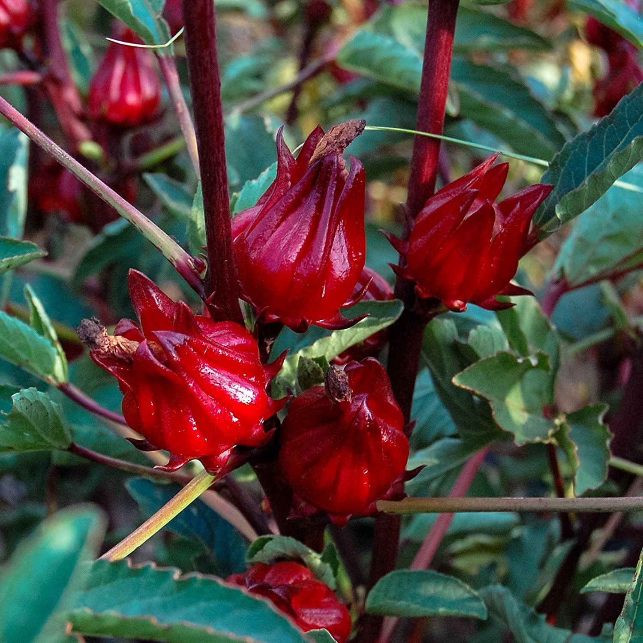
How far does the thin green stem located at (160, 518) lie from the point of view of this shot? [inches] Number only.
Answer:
11
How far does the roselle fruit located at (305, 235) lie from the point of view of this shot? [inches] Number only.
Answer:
10
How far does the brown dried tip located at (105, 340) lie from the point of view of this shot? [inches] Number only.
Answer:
10
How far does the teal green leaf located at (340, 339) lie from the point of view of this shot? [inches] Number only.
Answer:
12
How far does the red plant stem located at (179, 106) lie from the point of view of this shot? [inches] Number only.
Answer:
13
